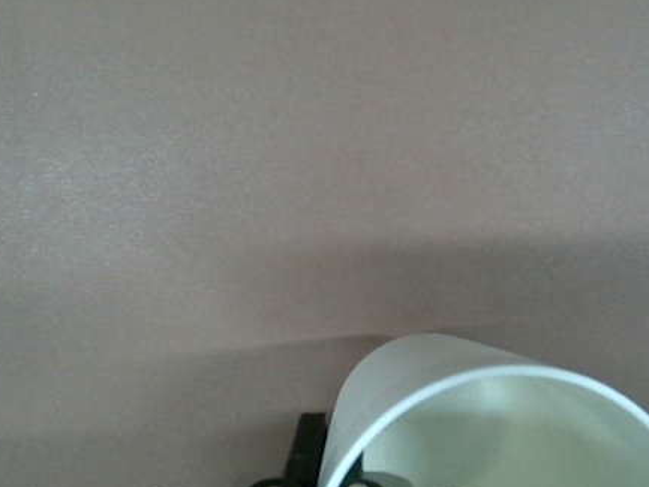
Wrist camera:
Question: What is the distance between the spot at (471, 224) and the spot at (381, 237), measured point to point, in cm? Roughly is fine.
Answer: 3

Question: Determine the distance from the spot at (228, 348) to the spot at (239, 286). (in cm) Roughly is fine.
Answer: 2

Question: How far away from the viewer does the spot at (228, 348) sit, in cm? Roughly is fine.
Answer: 20

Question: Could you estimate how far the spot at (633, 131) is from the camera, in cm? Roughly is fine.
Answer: 20

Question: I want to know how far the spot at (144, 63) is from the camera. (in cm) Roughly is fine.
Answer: 20

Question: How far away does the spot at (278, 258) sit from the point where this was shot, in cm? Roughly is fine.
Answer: 20

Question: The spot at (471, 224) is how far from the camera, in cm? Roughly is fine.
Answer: 20

